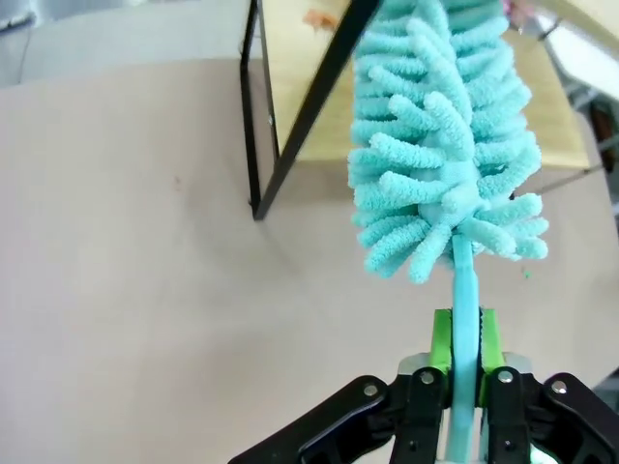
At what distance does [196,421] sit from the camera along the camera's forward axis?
12.22 inches

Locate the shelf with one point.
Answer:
(289, 87)

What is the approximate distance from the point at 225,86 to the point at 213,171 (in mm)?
120

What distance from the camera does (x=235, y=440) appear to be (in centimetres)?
32.2

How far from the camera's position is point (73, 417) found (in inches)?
10.07

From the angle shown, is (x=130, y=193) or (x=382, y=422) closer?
(x=382, y=422)

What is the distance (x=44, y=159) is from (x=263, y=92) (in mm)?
278

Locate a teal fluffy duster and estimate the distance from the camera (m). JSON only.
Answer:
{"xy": [444, 145], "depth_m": 0.122}

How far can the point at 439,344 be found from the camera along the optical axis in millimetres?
118

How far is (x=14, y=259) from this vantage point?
10.19 inches

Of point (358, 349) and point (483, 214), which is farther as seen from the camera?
point (358, 349)

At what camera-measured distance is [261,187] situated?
0.39 metres

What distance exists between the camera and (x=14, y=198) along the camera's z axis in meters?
0.27

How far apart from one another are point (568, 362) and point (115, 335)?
0.66 meters

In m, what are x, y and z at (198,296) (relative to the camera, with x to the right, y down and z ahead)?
(-0.120, 0.048, 0.340)

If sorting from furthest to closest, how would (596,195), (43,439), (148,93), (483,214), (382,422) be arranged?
(596,195), (148,93), (43,439), (483,214), (382,422)

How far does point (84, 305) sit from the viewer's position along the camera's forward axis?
28.6 centimetres

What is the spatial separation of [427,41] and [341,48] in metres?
0.04

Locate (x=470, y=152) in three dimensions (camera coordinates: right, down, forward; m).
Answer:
(0.059, -0.037, 0.122)
